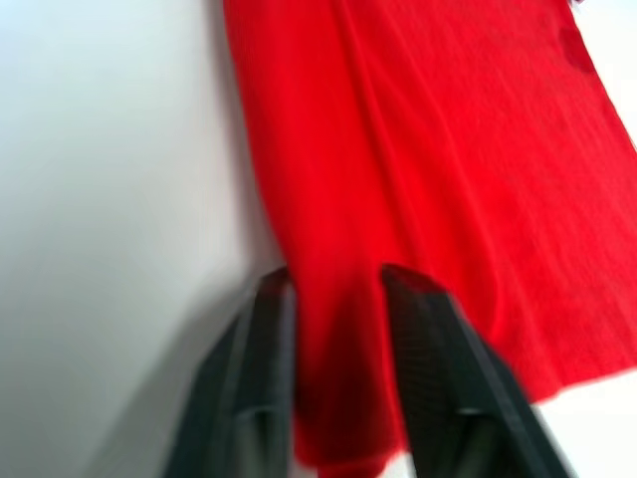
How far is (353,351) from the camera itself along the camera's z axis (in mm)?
89

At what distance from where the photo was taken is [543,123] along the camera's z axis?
7.21 inches

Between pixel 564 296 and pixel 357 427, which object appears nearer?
pixel 357 427

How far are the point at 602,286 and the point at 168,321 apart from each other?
0.510 feet

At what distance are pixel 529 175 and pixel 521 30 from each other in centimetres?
10.0

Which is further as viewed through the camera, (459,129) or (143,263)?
(459,129)

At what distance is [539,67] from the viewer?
0.663 feet

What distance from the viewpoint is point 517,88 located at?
183 mm

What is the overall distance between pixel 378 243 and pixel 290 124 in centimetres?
4.1

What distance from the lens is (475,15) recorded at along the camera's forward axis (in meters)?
0.191

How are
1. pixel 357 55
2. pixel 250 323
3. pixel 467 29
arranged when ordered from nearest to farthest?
1. pixel 250 323
2. pixel 357 55
3. pixel 467 29

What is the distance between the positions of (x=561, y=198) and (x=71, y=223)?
0.177m

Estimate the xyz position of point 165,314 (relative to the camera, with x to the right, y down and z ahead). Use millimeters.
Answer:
(-35, 18, 88)

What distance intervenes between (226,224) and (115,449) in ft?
0.176

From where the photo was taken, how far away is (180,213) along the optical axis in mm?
97

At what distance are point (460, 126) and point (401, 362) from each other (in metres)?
0.109

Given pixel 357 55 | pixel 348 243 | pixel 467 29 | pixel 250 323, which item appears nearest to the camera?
pixel 250 323

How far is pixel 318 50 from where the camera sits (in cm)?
12.8

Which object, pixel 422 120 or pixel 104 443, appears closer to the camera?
pixel 104 443

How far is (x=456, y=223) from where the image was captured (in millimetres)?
127

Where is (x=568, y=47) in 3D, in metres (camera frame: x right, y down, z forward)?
(0.147, -0.111, 0.226)

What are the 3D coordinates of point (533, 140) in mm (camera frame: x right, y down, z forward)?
(97, -43, 173)

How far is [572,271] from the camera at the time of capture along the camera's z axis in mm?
145
